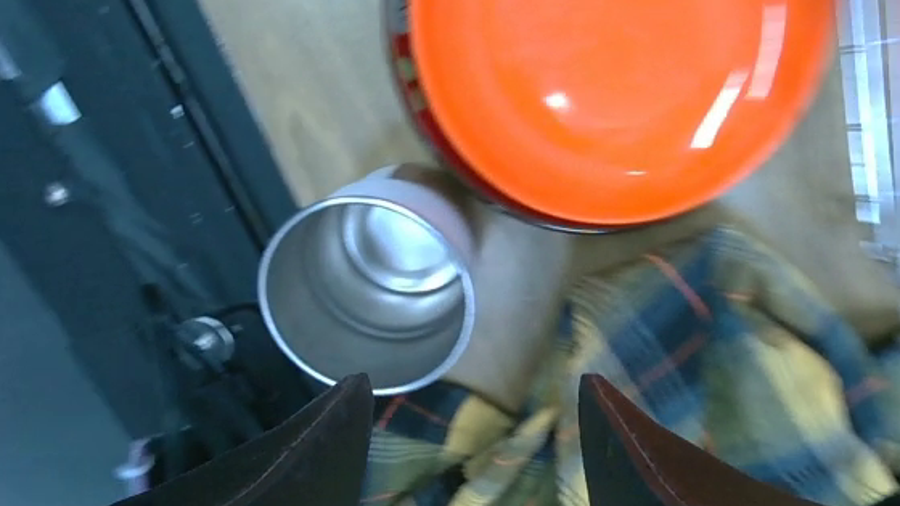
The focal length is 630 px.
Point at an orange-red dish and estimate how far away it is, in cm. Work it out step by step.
Location: (614, 65)
Endpoints: (420, 71), (822, 71)
Apparent size = 822 − 420 = 402 px
True size ≈ 14.5 cm
Depth = focal length × true size / apparent size = 630 × 14.5 / 402 = 22.7 cm
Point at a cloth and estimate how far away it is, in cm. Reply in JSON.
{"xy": [717, 338], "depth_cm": 25.0}
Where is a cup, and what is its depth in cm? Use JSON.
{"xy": [364, 273], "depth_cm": 31.2}
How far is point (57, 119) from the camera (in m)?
0.291
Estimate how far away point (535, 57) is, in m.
0.240
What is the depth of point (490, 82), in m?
0.239
